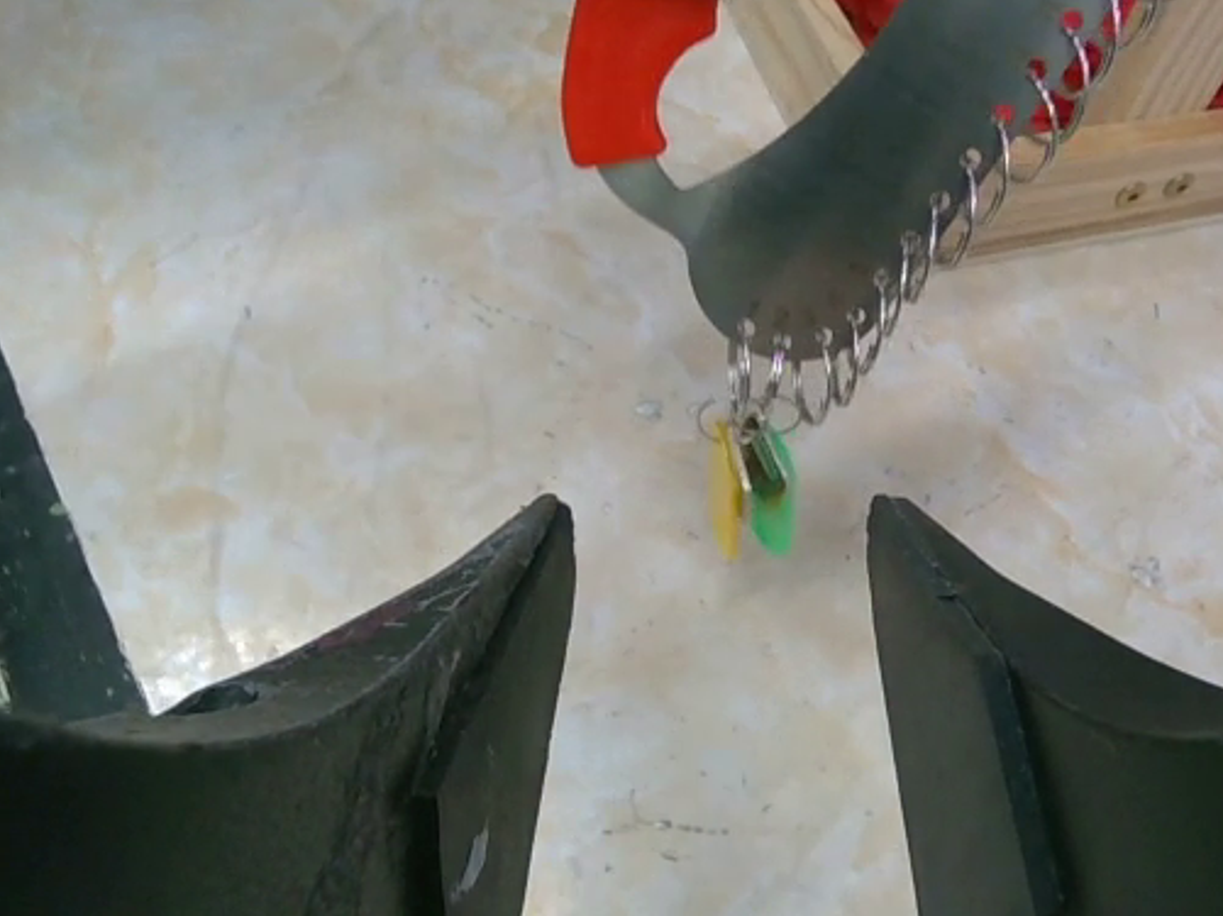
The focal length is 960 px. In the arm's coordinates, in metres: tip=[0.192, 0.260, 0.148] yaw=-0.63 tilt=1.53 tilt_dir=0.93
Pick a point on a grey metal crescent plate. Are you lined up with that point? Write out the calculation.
Grey metal crescent plate: at (787, 238)
Where the gripper would land if lowered straight down: (663, 769)
Gap right in the picture ~ 0.012 m
Gap up in the picture ~ 0.070 m
Picture right, in the arm's axes = (cos(yaw), sin(yaw)) = (cos(-0.63), sin(-0.63)) = (0.808, -0.589)
Picture up, in the arm's axes = (-sin(yaw), cos(yaw)) = (0.589, 0.808)
Move = gap right * picture right + gap up * picture up = 0.012 * (0.808, -0.589) + 0.070 * (0.589, 0.808) = (0.051, 0.049) m
Target = tip + move = (0.192, 0.260) + (0.051, 0.049) = (0.243, 0.309) m
Length of the move = sqrt(0.051**2 + 0.049**2) = 0.071 m
Lined up (within 0.02 m)? 0.071 >= 0.02, so no
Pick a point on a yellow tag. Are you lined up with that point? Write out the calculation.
Yellow tag: at (728, 511)
Where the gripper would land if lowered straight down: (663, 769)
Gap right in the picture ~ 0.015 m
Gap up in the picture ~ 0.070 m
Picture right, in the arm's axes = (cos(yaw), sin(yaw)) = (cos(-0.63), sin(-0.63)) = (0.808, -0.589)
Picture up, in the arm's axes = (-sin(yaw), cos(yaw)) = (0.589, 0.808)
Move = gap right * picture right + gap up * picture up = 0.015 * (0.808, -0.589) + 0.070 * (0.589, 0.808) = (0.053, 0.048) m
Target = tip + move = (0.192, 0.260) + (0.053, 0.048) = (0.245, 0.308) m
Length of the move = sqrt(0.053**2 + 0.048**2) = 0.072 m
Lined up (within 0.02 m)? 0.072 >= 0.02, so no
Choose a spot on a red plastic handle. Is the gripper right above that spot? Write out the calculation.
Red plastic handle: at (640, 10)
Where the gripper would land if lowered straight down: (663, 769)
Gap right in the picture ~ -0.021 m
Gap up in the picture ~ 0.090 m
Picture right, in the arm's axes = (cos(yaw), sin(yaw)) = (cos(-0.63), sin(-0.63)) = (0.808, -0.589)
Picture up, in the arm's axes = (-sin(yaw), cos(yaw)) = (0.589, 0.808)
Move = gap right * picture right + gap up * picture up = -0.021 * (0.808, -0.589) + 0.090 * (0.589, 0.808) = (0.036, 0.085) m
Target = tip + move = (0.192, 0.260) + (0.036, 0.085) = (0.228, 0.345) m
Length of the move = sqrt(0.036**2 + 0.085**2) = 0.092 m
Lined up (within 0.02 m)? 0.092 >= 0.02, so no
